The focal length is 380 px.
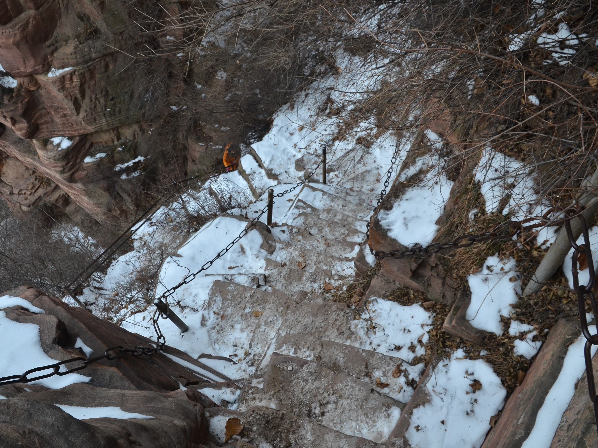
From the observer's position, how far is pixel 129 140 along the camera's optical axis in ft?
35.4

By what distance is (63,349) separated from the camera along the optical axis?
9.64ft

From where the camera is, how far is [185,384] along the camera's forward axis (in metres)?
3.58

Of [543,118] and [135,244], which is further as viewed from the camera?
[135,244]

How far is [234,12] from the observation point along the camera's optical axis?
5956 millimetres

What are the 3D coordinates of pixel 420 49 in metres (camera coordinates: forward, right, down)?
(2.75, 0.87, -1.25)

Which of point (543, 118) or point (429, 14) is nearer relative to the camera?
point (543, 118)

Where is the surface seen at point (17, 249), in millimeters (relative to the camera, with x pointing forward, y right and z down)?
(10092, -7688, 699)

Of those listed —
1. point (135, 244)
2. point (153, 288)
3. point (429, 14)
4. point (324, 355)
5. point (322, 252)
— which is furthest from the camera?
point (135, 244)

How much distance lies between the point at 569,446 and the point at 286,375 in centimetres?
214

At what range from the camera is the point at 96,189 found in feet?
37.4

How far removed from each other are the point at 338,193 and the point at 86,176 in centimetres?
813

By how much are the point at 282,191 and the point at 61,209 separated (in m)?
9.70

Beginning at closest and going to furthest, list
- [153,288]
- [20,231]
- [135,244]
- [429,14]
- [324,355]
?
[324,355], [429,14], [153,288], [135,244], [20,231]

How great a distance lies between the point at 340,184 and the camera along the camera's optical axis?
7.65 meters

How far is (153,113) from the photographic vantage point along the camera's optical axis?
1050 centimetres

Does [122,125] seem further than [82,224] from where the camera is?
No

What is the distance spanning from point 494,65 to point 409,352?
279 cm

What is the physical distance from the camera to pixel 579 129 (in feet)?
9.08

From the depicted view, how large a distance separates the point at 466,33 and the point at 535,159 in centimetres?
128

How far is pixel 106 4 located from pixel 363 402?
9.82m

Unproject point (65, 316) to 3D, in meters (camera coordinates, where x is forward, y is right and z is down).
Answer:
(3.24, -2.03, 0.81)

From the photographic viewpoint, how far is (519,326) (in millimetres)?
3134
